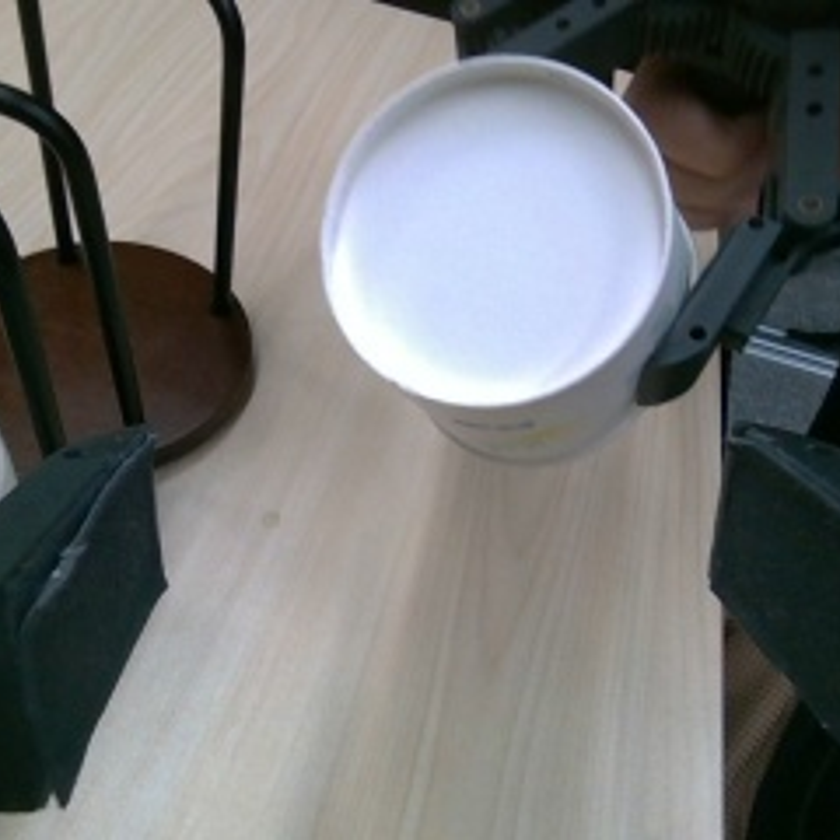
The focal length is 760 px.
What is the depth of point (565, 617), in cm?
23.9
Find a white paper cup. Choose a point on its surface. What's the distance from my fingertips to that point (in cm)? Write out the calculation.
Where the fingertips would meet: pixel (429, 470), depth: about 11.4 cm
White paper cup: pixel (509, 246), depth: about 11.2 cm
Forward = object depth - fingertip depth = 11.2 - 11.4 = -0.2 cm
Right of the fingertips: about 1.2 cm
Down from the fingertips: about -3.3 cm
Total distance = sqrt(forward^2 + right^2 + down^2) = sqrt((-0.2)^2 + 1.2^2 + (-3.3)^2) = 3.5 cm
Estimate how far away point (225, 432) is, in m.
0.27
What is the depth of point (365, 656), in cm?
22.3
